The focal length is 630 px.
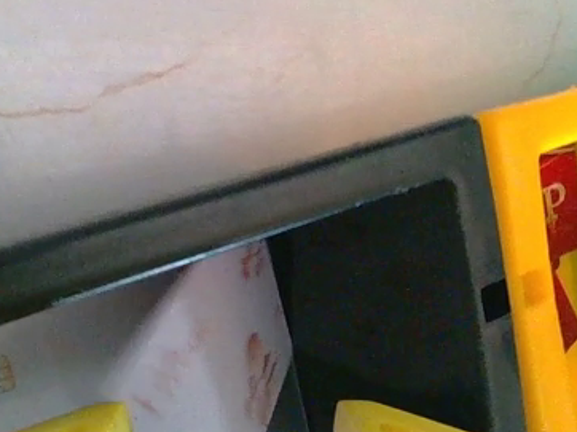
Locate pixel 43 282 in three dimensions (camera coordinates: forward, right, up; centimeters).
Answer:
(8.2, -3.3, -0.9)

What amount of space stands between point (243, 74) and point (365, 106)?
43mm

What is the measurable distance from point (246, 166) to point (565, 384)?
0.313 ft

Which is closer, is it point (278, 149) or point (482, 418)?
point (482, 418)

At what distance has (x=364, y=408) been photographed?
89mm

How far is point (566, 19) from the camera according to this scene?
0.786 ft

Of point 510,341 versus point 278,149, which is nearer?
point 510,341

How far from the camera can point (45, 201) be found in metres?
0.153

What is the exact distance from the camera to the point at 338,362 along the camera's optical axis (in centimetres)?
15.9

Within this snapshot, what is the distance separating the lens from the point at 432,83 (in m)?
0.211

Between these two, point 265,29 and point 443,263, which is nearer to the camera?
point 443,263

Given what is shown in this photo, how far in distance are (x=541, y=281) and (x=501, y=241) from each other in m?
0.013

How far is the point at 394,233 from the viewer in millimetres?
129

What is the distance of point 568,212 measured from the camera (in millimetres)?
227

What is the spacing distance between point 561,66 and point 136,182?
0.166 metres

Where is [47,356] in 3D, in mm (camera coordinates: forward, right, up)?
(146, -58, -34)

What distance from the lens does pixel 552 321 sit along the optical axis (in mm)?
128
